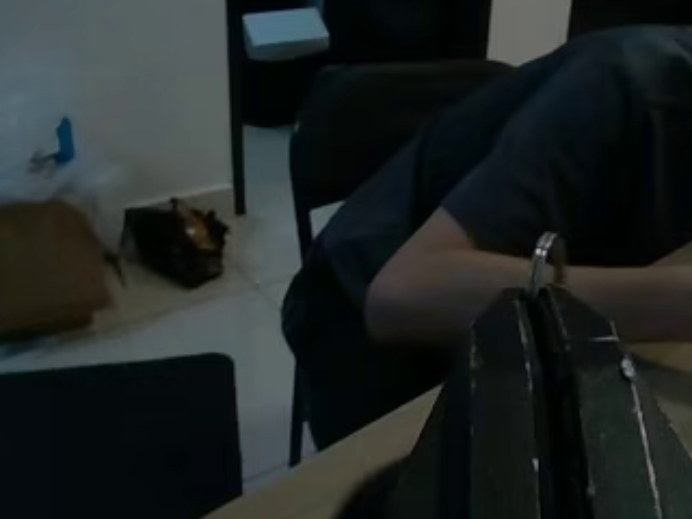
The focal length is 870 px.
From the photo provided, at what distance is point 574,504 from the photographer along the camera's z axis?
0.073 metres

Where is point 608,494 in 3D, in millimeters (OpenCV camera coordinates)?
(22, 19, 71)

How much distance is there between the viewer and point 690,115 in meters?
0.686

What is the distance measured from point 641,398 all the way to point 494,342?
0.019 meters

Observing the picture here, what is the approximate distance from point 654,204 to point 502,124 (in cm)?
16.2

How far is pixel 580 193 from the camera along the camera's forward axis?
2.210 ft

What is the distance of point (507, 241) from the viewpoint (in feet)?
2.160

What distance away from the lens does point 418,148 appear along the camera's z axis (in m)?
0.901

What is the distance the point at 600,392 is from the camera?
0.265 feet

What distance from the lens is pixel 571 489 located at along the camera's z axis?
75 mm

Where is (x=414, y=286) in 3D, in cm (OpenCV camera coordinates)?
(5.2, 2.0, 64.9)

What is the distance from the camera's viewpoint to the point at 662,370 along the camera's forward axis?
57.6 centimetres

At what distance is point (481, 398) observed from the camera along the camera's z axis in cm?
8.4

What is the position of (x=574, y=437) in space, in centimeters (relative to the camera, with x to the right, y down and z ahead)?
(2.1, 1.6, 7.8)
